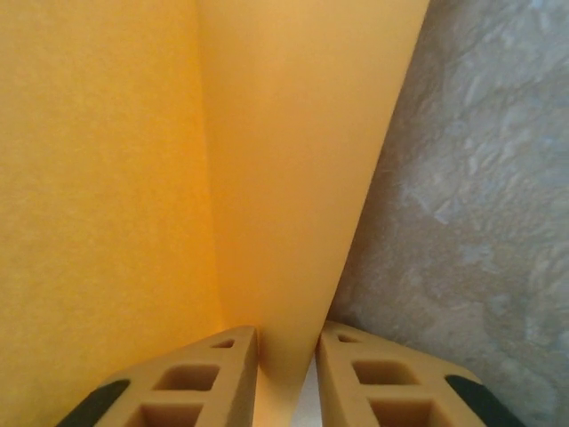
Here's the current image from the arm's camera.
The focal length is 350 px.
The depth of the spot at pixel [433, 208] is 71 millimetres.
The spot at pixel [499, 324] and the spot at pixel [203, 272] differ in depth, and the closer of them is the spot at pixel [499, 324].
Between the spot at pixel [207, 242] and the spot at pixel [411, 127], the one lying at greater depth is the spot at pixel [207, 242].
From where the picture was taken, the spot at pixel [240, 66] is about 76 millimetres away.
